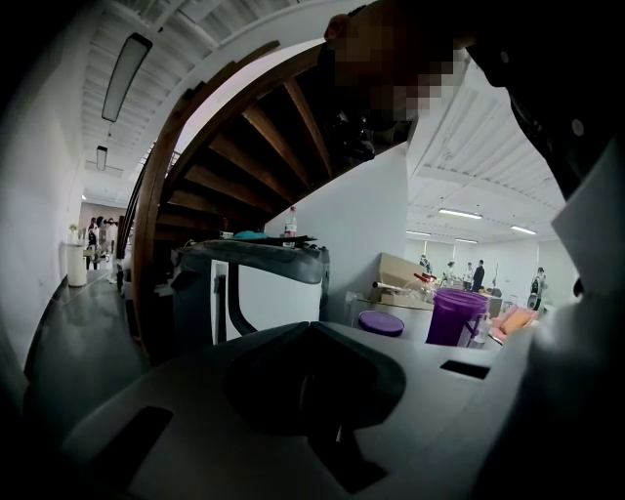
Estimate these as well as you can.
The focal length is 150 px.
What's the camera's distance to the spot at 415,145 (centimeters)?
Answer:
Roughly 120.1cm.
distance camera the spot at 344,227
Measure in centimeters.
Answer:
Roughly 160.5cm from the viewpoint.
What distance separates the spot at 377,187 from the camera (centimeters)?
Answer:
148.8cm.
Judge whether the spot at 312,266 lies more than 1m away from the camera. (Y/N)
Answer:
N
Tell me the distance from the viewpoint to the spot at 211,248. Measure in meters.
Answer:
Depth: 0.488m.
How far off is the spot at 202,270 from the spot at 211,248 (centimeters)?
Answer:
I get 8.5cm.
